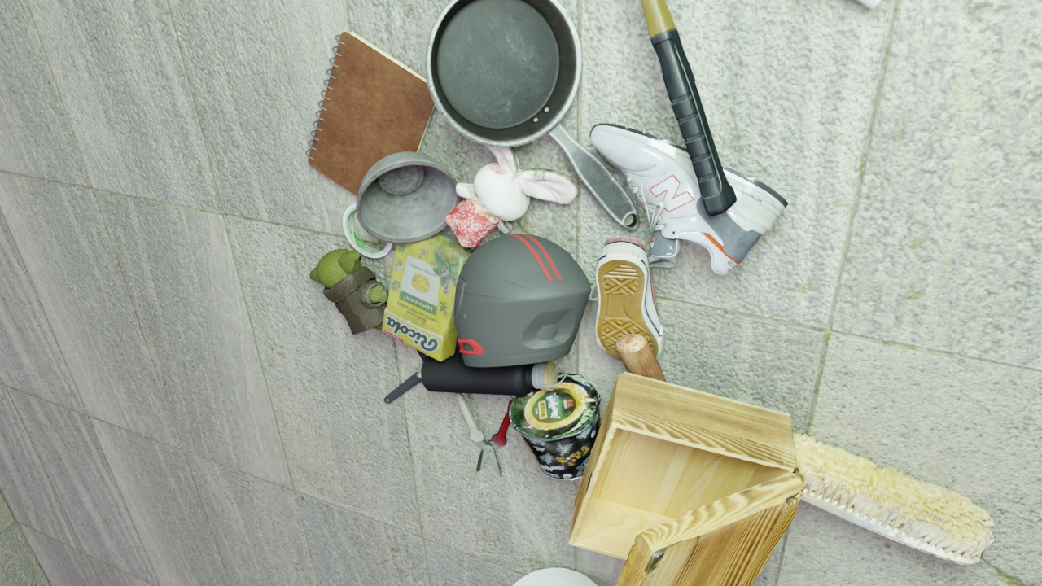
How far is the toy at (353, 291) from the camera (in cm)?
120.0
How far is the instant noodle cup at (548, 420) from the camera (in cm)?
112.1
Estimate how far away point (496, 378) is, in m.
1.101
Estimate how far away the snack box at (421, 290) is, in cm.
112.1
